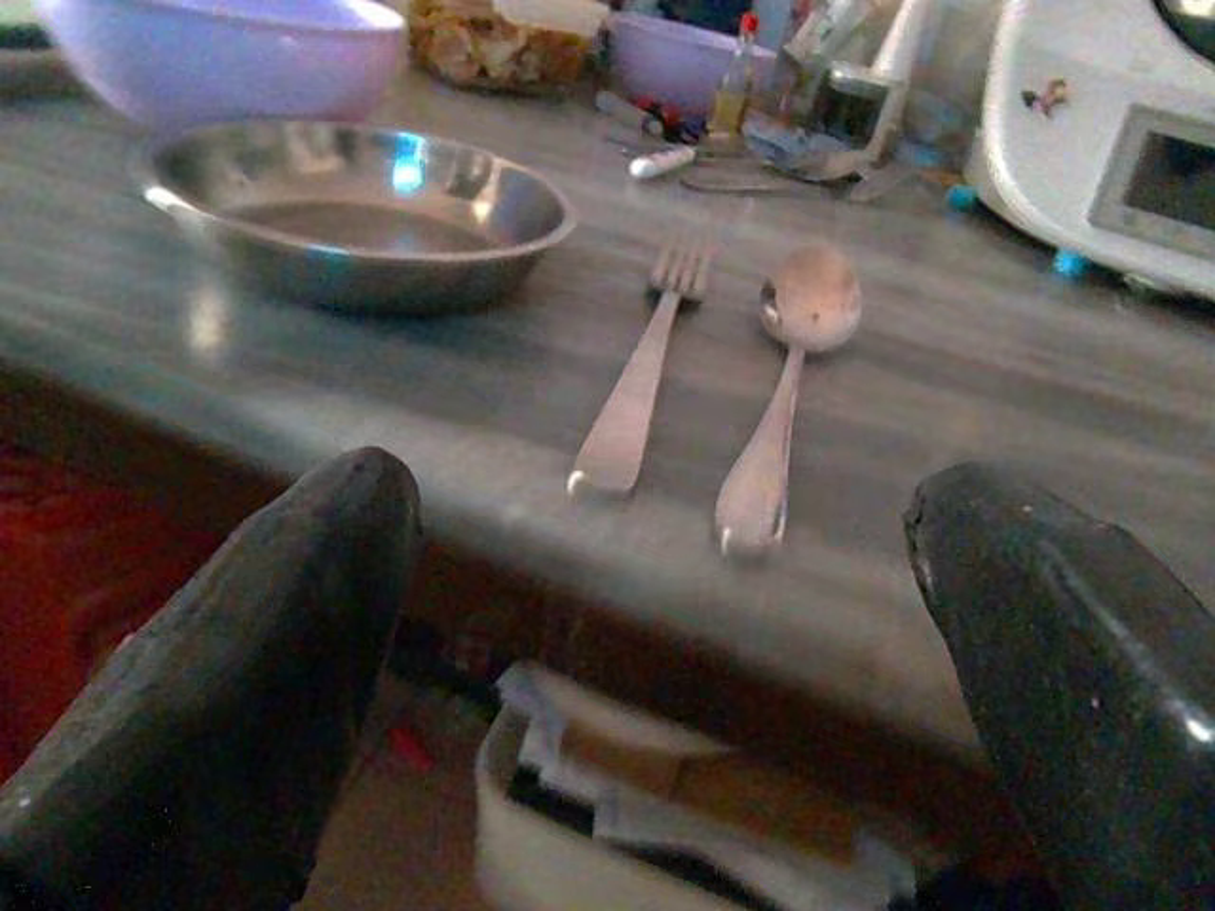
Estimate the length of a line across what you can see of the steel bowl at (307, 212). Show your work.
Actual size ≈ 12.3 cm
Edges: (143, 192), (554, 243)
Size in pixels = √((554 − 143)² + (243 − 192)²) = 414 px
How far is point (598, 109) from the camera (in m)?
0.599
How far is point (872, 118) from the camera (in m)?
0.638
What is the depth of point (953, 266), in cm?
44.2
